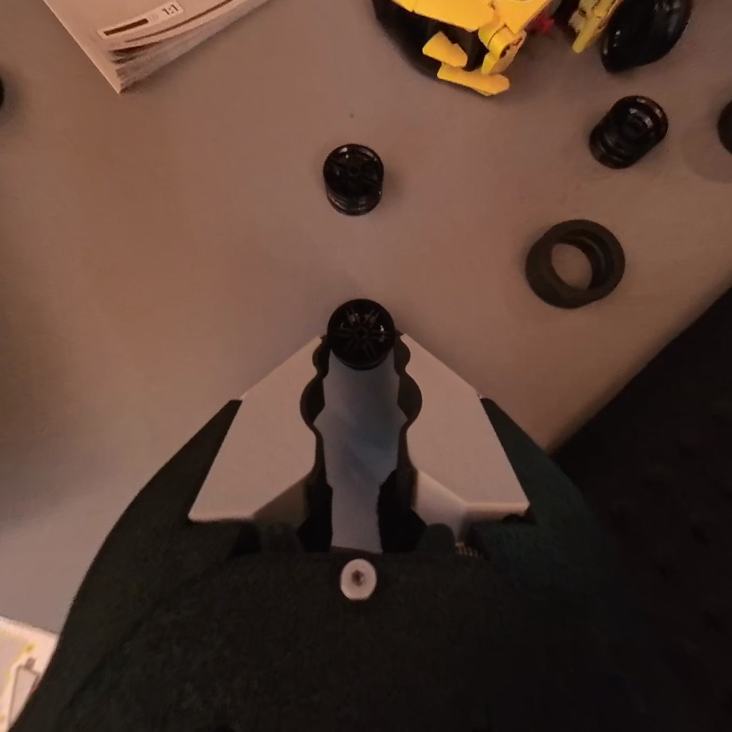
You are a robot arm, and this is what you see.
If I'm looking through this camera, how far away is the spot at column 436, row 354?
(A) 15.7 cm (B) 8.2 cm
(A) 15.7 cm
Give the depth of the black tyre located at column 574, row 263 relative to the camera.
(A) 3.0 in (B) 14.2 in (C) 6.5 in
(C) 6.5 in
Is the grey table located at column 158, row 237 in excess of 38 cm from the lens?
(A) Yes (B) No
(B) No
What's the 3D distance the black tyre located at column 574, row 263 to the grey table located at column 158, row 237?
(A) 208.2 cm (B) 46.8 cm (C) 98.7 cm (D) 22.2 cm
(D) 22.2 cm
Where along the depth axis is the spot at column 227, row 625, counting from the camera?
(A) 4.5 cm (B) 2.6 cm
(A) 4.5 cm
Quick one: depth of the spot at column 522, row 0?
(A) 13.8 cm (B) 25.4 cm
(A) 13.8 cm
